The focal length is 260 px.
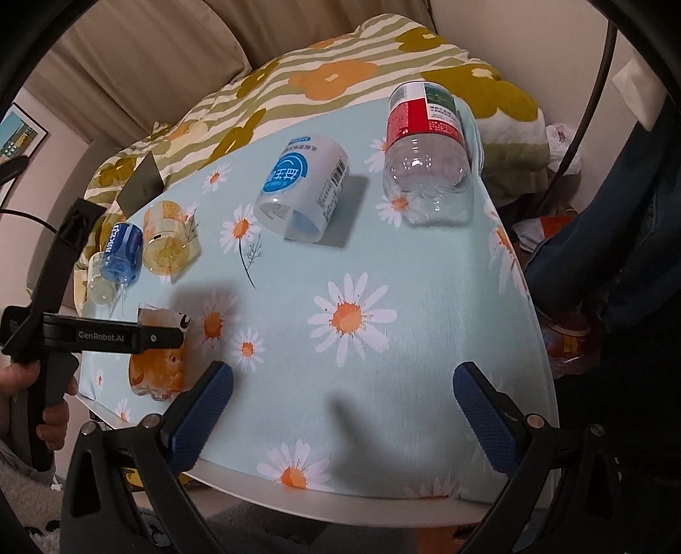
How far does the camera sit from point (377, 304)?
0.183 m

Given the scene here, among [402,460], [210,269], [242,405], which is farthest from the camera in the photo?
[210,269]

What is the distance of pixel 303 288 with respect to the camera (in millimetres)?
208

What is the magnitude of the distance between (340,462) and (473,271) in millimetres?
159

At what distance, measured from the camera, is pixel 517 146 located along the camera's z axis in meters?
0.327

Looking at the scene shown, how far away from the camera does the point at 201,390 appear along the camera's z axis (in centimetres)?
8.2

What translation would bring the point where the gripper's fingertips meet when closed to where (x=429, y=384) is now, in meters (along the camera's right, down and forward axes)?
(0.055, 0.024, 0.023)

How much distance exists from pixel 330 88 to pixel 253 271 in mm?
718

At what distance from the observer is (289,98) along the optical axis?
0.626 meters

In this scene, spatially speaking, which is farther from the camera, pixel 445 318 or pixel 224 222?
pixel 224 222

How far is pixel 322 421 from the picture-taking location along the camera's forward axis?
167 mm

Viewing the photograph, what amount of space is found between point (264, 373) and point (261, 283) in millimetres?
79

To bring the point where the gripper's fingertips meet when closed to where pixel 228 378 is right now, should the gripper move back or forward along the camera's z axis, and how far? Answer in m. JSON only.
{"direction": "back", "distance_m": 0.027}

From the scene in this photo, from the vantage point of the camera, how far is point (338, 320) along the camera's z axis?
7.45 inches

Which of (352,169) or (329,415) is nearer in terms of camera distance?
(329,415)

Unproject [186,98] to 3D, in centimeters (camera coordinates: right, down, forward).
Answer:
(-93.3, -115.3, 104.0)

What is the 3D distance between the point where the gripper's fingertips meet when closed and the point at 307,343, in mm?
68

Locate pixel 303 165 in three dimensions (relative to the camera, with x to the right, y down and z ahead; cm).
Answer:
(-2.8, -9.1, 17.4)

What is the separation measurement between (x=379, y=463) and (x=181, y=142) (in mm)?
1266

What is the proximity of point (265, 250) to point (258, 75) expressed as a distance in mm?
1209

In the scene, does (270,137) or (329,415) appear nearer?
(329,415)

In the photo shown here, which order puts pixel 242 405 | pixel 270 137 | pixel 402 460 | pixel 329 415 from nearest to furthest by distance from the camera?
pixel 402 460
pixel 329 415
pixel 242 405
pixel 270 137

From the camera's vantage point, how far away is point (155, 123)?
3.840 ft

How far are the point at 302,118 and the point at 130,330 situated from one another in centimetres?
66.7

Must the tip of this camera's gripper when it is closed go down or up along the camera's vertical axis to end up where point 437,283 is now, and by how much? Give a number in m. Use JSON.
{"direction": "up", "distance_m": 0.041}

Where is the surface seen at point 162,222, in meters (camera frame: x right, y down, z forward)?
(-0.206, -0.078, 0.243)

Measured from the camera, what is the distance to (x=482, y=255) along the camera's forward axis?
144 mm
